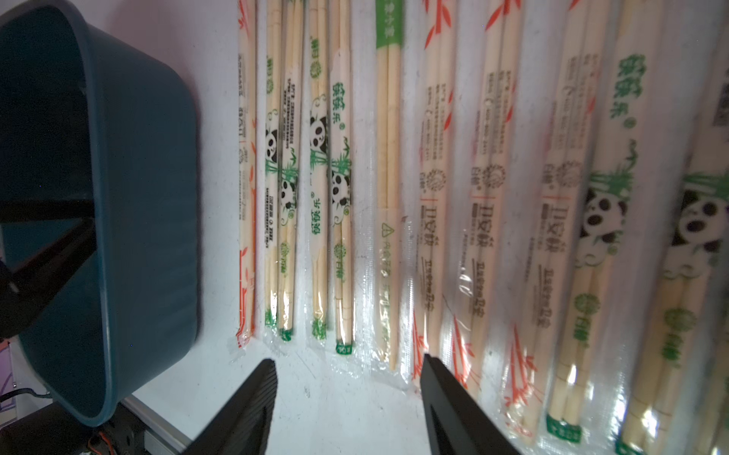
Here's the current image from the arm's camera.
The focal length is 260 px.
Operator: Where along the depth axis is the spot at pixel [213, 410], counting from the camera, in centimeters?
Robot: 22 cm
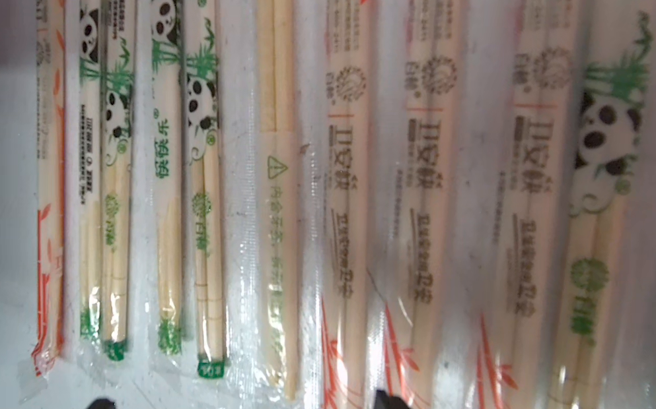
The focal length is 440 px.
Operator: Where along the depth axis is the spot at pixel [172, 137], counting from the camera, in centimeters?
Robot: 15 cm
